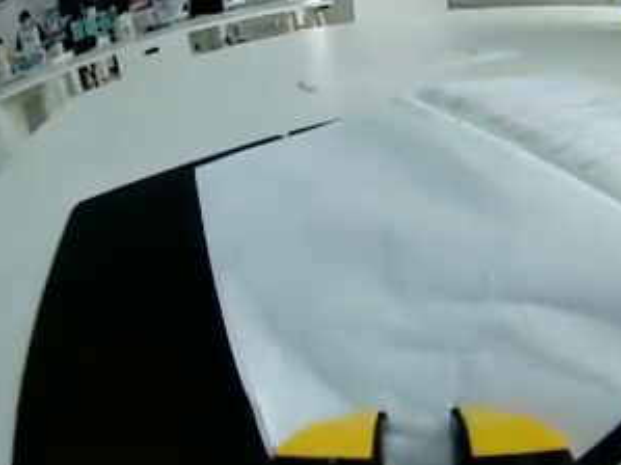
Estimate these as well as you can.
Question: distance from pixel (464, 312) to the blank page at (435, 256)?
Answer: 3.5cm.

Question: The blank page at (435, 256) and pixel (590, 393): which one is nearer to the camera?
Answer: Pixel (590, 393).

Question: Where along the depth axis is pixel (464, 312), counting from the camera?
Answer: 15.0cm.

Question: Can you tell how much farther the camera is from pixel (561, 117) than from pixel (545, 194)?
Answer: 7.4cm.

Question: Tell me the distance between pixel (605, 227) and pixel (244, 210).
Answer: 19.3cm.

